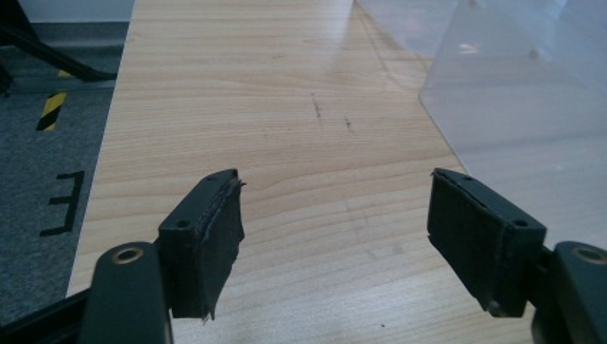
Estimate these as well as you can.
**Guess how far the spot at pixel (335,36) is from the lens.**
31.1 centimeters

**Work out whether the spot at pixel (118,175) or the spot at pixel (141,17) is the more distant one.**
the spot at pixel (141,17)

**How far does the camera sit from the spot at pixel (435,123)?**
24.2 centimeters

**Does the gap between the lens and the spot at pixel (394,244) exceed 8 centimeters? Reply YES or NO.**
YES

